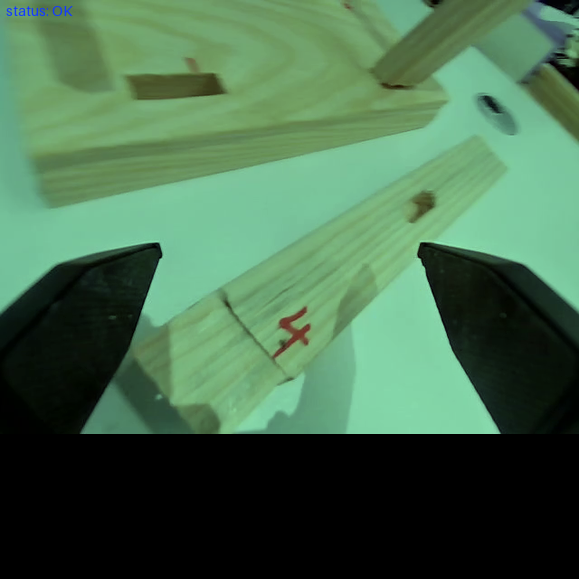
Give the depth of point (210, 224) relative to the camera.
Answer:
5.7 inches
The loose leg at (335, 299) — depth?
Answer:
5.1 inches
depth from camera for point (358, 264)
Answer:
5.6 inches
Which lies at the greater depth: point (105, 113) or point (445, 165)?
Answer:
point (445, 165)
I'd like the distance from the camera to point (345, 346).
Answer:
5.4 inches
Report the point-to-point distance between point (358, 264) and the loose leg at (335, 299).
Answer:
0.9 inches
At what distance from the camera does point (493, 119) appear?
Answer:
12.9 inches
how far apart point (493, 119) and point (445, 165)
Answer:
7.5 inches
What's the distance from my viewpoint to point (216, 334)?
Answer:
4.1 inches
